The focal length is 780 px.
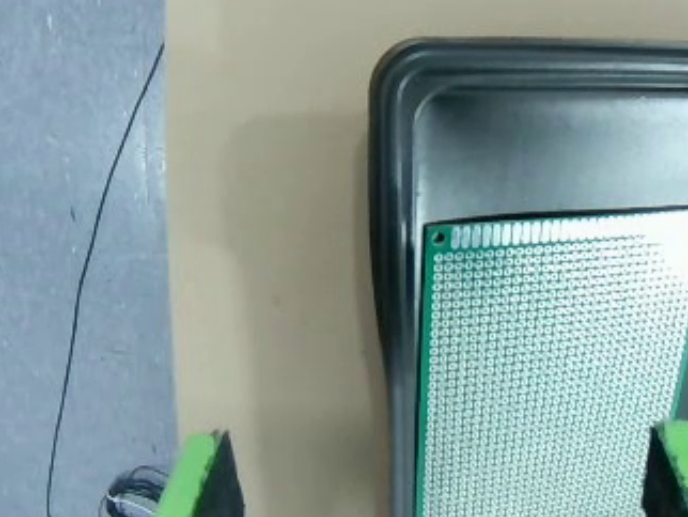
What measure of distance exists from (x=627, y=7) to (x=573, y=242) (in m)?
0.059

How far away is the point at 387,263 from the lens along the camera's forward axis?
147 mm

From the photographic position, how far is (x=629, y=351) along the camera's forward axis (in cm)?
20.2

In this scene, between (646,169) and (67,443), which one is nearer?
(646,169)

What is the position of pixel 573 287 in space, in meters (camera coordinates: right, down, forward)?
(0.058, 0.008, 0.190)

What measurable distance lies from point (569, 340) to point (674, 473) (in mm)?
77

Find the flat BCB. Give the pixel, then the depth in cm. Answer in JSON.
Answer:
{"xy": [548, 389], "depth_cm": 20.2}

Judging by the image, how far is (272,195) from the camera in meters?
0.168

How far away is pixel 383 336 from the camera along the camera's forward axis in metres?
0.155

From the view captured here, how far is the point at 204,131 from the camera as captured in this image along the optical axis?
0.160m

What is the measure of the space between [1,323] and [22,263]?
0.360 feet

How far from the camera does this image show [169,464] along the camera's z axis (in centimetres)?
125.0

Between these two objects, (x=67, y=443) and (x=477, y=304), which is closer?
(x=477, y=304)

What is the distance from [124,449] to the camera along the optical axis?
1225 mm

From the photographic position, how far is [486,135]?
16.8 cm

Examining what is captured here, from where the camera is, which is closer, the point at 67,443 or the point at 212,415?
the point at 212,415

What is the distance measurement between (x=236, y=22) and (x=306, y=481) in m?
0.118

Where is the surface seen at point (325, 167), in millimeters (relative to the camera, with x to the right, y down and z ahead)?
(-4, -20, 167)

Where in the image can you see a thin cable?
(88, 255)
